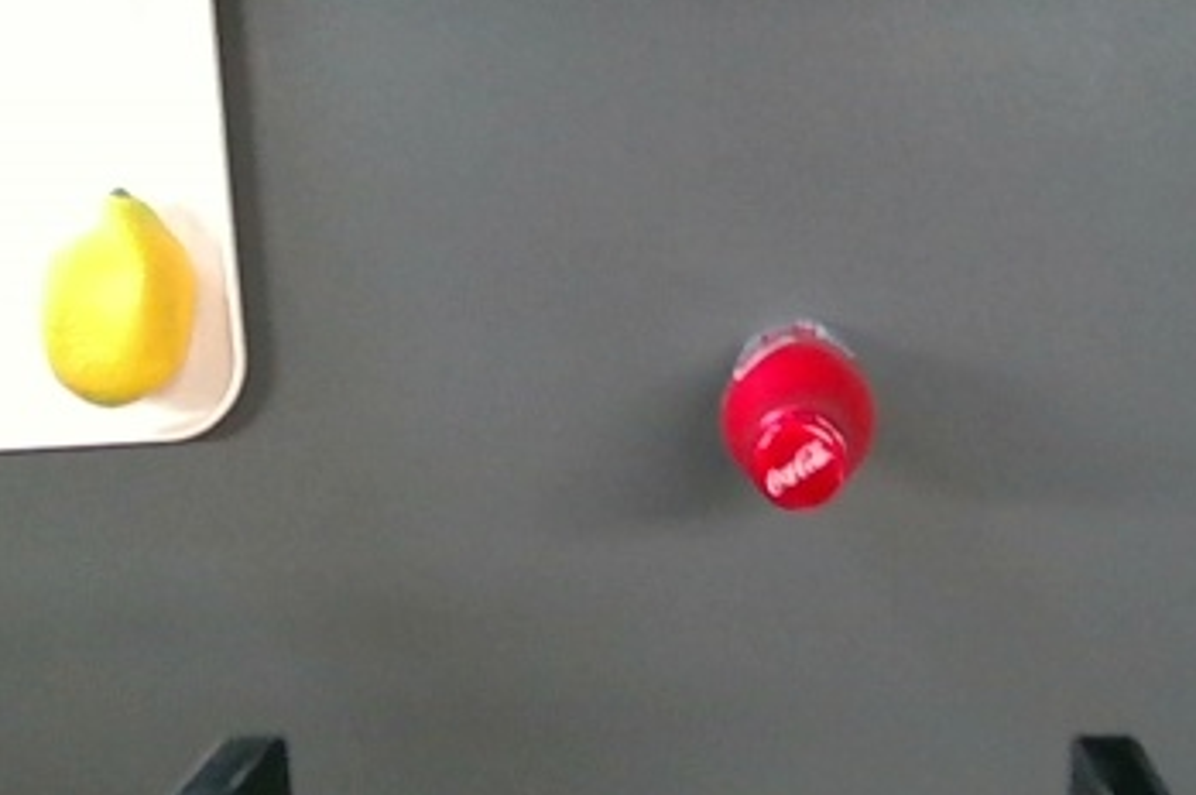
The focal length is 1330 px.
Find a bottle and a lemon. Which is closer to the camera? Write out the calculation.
Bottle: at (796, 416), depth: about 42.6 cm
Lemon: at (121, 286), depth: about 50.9 cm
Comparison: 42.6 < 50.9
Answer: bottle
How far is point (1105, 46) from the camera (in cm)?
54.5
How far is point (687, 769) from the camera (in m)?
0.569
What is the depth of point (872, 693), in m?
0.566
